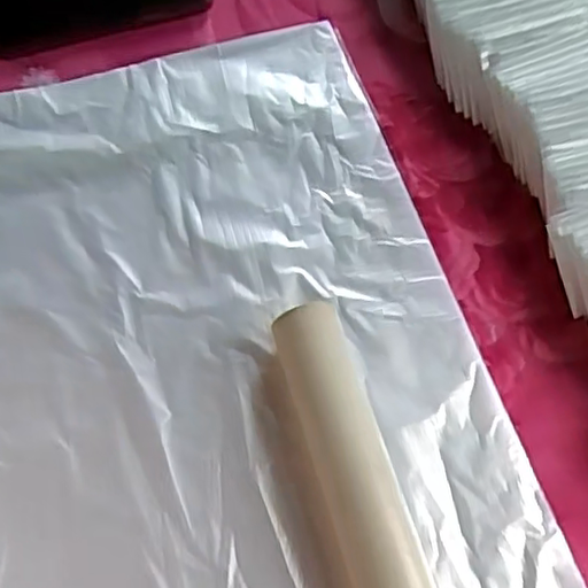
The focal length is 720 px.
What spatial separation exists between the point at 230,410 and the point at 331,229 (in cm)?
14.1

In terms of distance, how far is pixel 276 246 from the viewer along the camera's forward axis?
18.41 inches

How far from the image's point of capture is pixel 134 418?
411mm

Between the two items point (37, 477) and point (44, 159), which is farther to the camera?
point (44, 159)

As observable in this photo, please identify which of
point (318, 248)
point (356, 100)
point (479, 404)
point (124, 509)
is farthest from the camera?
point (356, 100)

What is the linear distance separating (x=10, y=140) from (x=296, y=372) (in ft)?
0.840

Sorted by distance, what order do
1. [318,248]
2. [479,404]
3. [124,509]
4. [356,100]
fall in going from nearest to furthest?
[124,509], [479,404], [318,248], [356,100]

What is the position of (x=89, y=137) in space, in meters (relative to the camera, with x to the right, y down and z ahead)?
(-0.140, -0.106, 0.494)

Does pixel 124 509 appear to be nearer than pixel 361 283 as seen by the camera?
Yes

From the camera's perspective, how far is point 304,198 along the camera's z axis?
0.488 metres

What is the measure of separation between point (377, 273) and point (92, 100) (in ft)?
0.767

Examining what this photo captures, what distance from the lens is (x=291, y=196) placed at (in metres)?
0.488

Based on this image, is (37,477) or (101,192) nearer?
(37,477)

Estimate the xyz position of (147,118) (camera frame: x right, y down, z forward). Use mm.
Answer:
(-102, -121, 507)

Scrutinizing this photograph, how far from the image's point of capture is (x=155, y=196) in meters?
0.481

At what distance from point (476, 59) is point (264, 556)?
351 millimetres

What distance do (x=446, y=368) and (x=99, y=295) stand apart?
0.215m

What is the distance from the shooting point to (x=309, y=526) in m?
0.383

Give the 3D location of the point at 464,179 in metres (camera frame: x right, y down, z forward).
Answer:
(0.117, -0.078, 0.506)

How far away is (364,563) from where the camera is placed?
1.163ft

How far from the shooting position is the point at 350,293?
18.04 inches

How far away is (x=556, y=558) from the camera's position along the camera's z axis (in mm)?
387

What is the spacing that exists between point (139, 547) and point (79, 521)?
0.115ft
